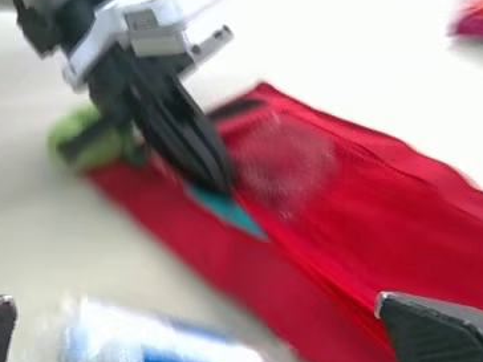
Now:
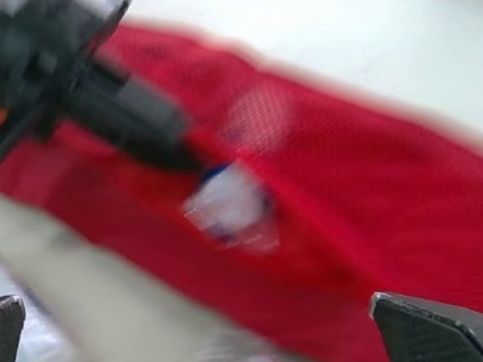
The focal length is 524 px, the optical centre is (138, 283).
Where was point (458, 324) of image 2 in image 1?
on the gripper
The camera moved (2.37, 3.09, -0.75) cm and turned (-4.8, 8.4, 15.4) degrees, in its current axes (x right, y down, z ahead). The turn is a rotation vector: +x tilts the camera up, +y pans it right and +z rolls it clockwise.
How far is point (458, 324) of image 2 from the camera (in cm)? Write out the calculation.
In image 1: it moves with the camera, so can't triangulate
Depth ≈ 7.6 cm
